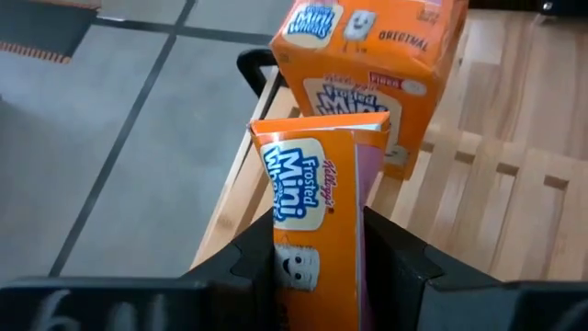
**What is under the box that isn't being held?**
The box that isn't being held is on a slatted wooden surface.

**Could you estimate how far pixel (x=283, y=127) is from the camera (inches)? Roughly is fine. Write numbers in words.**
Three inches.

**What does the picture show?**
A dark gripper holds an orange cereal box above a slatted wooden surface, with another orange box nearby and grey tiles to the left.

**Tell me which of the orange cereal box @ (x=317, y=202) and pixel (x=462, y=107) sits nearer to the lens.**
The orange cereal box @ (x=317, y=202).

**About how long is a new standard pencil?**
A new standard pencil is about 19 centimetres long.

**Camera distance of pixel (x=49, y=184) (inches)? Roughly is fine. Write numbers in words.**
Sixty-six inches.

